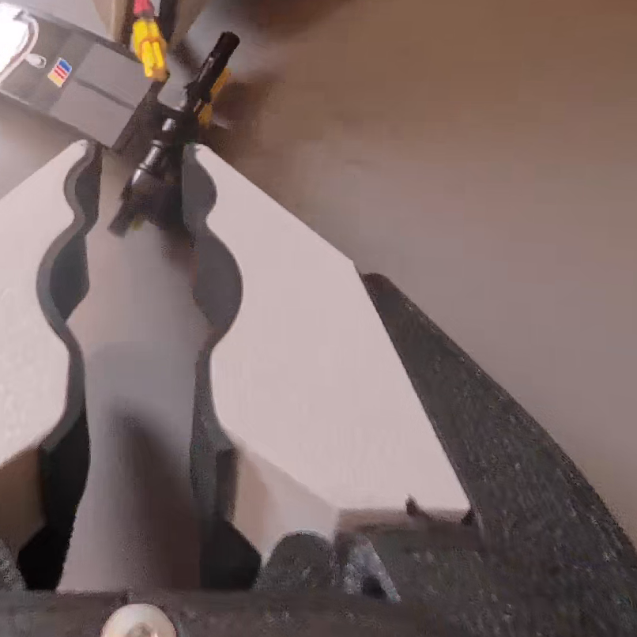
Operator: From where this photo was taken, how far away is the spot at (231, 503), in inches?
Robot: roughly 3.1 in
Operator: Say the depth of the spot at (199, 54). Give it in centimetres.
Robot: roughly 16.1 cm
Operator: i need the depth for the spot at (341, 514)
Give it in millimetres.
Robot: roughly 71 mm
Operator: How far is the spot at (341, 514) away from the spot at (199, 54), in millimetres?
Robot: roughly 132 mm
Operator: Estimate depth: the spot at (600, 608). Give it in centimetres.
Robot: roughly 7.0 cm
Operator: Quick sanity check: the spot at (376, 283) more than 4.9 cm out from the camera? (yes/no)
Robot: yes
